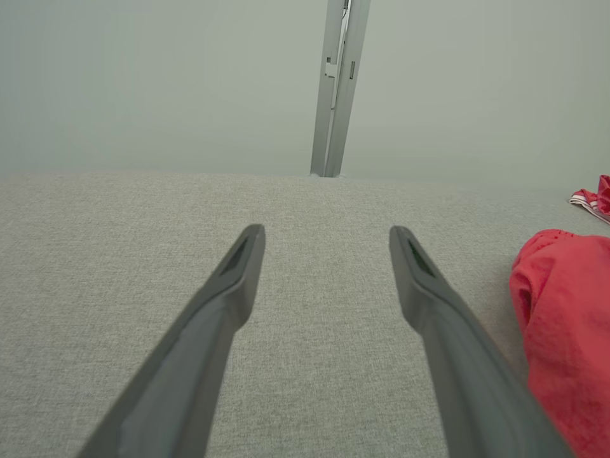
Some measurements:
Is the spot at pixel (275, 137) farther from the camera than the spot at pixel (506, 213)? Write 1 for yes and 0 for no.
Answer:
1
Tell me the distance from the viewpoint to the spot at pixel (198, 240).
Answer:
Its depth is about 291 mm.
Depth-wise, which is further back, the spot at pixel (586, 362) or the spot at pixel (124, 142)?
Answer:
The more distant is the spot at pixel (124, 142).
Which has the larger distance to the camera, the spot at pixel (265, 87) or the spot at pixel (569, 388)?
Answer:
The spot at pixel (265, 87), by depth.
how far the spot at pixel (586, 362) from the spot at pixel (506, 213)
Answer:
Just about 288 mm.
